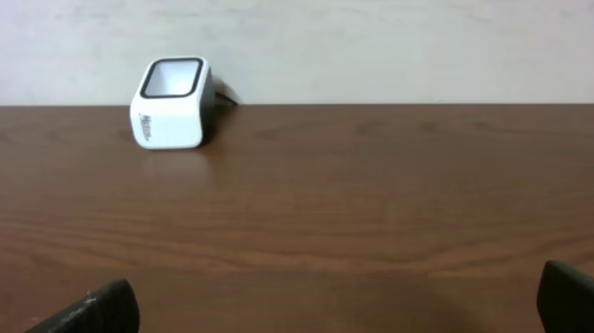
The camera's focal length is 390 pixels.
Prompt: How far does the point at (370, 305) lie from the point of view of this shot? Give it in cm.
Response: 28.9 cm

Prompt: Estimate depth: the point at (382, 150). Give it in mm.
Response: 478 mm

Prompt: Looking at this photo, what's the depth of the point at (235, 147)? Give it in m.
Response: 0.515 m

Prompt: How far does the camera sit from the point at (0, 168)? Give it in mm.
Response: 509 mm

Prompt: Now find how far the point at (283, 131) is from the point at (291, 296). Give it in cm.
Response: 28.1 cm

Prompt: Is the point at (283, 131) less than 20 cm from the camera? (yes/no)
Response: no

